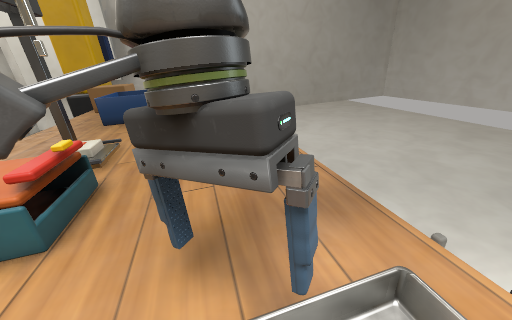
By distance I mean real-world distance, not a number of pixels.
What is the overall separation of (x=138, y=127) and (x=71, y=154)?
0.339 metres

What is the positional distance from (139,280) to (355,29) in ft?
23.353

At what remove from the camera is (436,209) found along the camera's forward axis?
1641mm

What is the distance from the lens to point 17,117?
0.075 metres

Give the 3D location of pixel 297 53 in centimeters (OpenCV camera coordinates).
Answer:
(106.3, -272.8, 553.8)

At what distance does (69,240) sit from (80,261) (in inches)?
2.44

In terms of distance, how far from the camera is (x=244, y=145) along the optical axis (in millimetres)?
107

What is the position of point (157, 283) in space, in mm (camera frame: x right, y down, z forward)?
(-112, 140, 246)

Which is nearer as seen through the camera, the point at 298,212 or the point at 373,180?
the point at 298,212

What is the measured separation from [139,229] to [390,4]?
7835 mm

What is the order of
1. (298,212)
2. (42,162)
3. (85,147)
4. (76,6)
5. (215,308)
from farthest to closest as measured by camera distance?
(76,6) > (85,147) > (42,162) > (215,308) > (298,212)

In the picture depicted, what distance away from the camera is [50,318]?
0.217 m

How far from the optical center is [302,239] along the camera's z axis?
5.06 inches

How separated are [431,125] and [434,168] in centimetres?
185.6

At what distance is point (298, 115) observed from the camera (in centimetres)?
491.5

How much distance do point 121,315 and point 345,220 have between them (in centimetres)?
29.6

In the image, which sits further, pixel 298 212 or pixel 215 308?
pixel 215 308

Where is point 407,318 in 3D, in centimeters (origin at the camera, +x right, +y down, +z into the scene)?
(13.5, 14.1, 19.3)

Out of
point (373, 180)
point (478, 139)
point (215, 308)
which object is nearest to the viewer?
point (215, 308)

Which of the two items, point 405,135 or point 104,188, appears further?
point 405,135

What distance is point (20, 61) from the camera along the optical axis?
3881 millimetres

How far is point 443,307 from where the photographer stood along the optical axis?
16.5 centimetres

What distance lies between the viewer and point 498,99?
4205 mm
